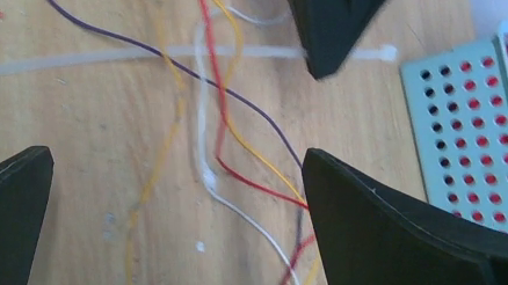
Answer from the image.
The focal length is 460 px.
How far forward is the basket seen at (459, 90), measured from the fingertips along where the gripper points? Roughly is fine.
16 cm.
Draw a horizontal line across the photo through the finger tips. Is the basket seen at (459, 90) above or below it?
Above.
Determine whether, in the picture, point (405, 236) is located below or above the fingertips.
Below.
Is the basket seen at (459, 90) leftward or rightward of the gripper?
Right.
